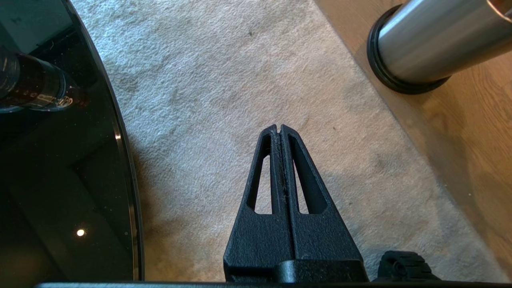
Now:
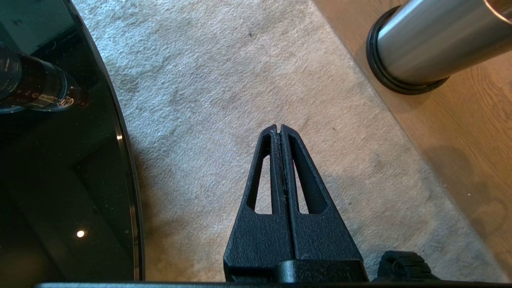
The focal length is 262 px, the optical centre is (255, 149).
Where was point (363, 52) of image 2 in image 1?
[364, 51]
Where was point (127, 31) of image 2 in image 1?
[126, 29]
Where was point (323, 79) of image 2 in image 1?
[324, 78]
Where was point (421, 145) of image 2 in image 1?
[422, 145]
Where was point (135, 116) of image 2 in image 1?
[134, 115]
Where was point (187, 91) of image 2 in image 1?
[187, 90]
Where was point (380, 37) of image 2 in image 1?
[381, 36]
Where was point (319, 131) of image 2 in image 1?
[320, 131]
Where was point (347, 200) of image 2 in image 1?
[348, 200]
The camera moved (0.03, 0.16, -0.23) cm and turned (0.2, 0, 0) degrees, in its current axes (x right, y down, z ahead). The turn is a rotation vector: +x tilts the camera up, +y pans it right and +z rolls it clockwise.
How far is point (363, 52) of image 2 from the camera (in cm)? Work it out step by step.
In image 1: (364, 51)
Lens distortion: small
Without the rotation = (364, 51) rotated by (-0.2, 0, 0) degrees = (364, 52)
Parallax in x = 364 - 363 = 1 px, too small to triangulate
Depth ≈ 65.9 cm
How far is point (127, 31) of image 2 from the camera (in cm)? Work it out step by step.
In image 1: (126, 29)
Lens distortion: small
Without the rotation = (126, 29) rotated by (-0.2, 0, 0) degrees = (126, 30)
Parallax in x = 126 - 127 = -1 px, too small to triangulate
Depth ≈ 65.2 cm
